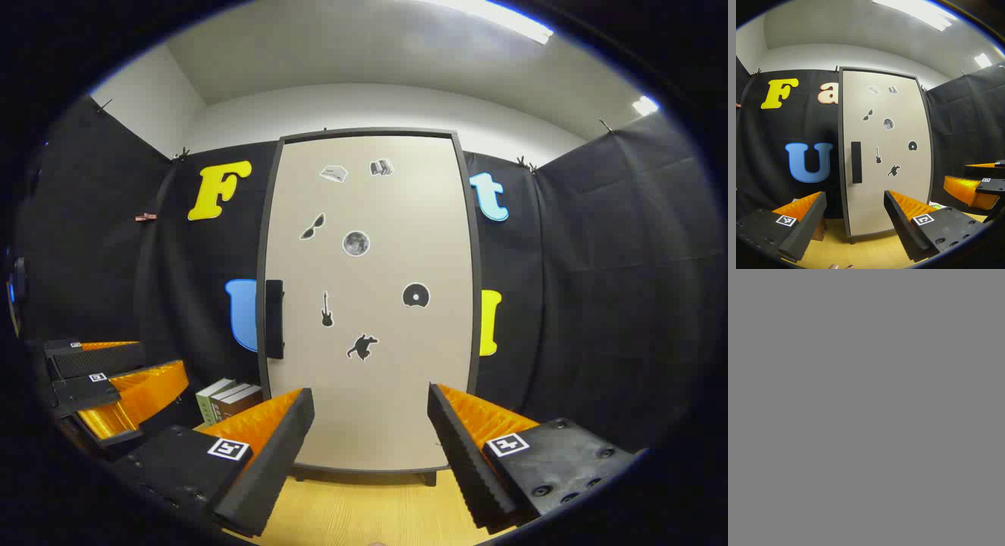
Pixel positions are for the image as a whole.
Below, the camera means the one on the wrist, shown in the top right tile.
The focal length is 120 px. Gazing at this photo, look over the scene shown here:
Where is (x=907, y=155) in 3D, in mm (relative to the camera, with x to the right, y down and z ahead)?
(138, 89, 422)

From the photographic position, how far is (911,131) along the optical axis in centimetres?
44.8

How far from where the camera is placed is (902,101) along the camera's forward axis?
474 millimetres

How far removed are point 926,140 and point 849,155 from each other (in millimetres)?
313

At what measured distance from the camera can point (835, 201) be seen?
0.72m

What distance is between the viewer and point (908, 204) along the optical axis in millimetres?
104

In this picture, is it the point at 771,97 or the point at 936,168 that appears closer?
the point at 771,97

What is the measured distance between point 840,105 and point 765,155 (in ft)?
2.25

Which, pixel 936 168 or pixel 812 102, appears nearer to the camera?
pixel 812 102

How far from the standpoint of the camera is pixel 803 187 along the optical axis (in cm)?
65.1

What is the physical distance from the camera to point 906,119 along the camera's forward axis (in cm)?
45.6

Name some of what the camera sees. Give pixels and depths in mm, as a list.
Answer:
- black vertical handle (856, 162): 346 mm
- tall beige cabinet (885, 149): 409 mm

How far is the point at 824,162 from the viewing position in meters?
0.76

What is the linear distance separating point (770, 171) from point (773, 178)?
6.1 centimetres

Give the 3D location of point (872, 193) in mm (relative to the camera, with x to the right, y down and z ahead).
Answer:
(14, 231, 369)

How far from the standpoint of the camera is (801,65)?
872 millimetres

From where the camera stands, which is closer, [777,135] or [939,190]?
[777,135]

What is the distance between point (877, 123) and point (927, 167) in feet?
0.94
